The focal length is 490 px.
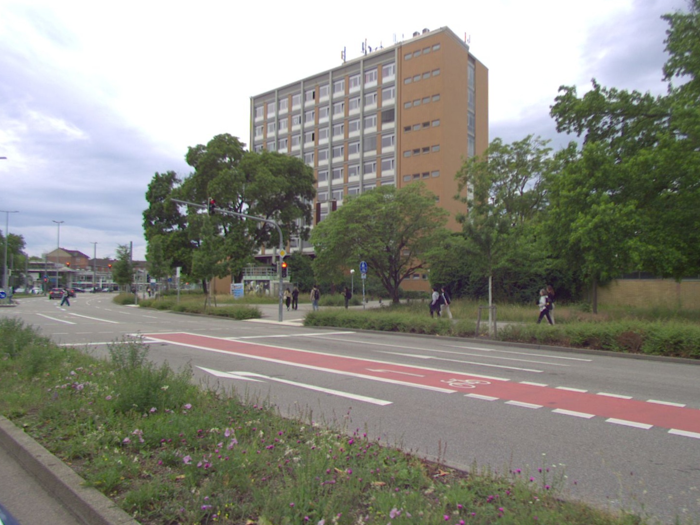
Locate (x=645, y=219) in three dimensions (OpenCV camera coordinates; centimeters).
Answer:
(1198, -170, 1913)

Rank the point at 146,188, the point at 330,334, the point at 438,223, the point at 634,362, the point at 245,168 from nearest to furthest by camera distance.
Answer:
the point at 634,362, the point at 330,334, the point at 438,223, the point at 245,168, the point at 146,188

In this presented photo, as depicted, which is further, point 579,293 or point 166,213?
point 166,213

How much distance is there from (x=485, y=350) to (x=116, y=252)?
182ft

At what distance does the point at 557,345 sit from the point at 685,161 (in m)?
9.54

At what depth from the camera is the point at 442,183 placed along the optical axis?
6858cm

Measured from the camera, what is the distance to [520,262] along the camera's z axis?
30367 millimetres

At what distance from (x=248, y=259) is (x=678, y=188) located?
44.2 m

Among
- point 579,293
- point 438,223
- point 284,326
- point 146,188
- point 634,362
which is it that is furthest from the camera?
point 146,188

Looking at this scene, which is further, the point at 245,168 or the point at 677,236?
the point at 245,168

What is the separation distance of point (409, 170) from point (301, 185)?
19.8 m

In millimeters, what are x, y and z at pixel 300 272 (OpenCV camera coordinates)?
(-6000, 1167, 60676)

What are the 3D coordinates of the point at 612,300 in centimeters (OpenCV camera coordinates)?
(1749, 250, 3155)

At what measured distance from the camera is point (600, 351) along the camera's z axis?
13468 millimetres

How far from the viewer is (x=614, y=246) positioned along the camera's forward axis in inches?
739

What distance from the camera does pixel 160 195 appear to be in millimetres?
61196

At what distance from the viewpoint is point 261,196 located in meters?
58.7

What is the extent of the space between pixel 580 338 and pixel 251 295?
41.2 metres

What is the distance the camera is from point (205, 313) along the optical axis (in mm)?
34364

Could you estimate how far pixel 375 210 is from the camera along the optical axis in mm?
33136

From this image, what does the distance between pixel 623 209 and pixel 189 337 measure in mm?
19716

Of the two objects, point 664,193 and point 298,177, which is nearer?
point 664,193

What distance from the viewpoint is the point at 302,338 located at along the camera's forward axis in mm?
17085
